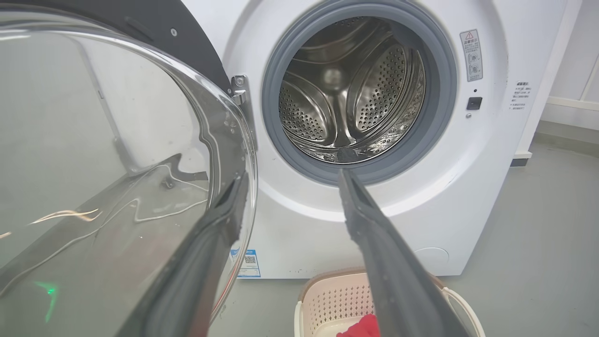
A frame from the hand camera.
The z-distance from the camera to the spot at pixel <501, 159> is 43 cm.
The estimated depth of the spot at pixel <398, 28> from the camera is 38 cm.
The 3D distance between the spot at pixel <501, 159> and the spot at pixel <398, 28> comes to 32 cm.
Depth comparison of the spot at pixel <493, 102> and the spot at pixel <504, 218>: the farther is the spot at pixel <504, 218>.
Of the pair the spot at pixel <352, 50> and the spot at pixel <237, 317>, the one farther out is the spot at pixel <352, 50>.
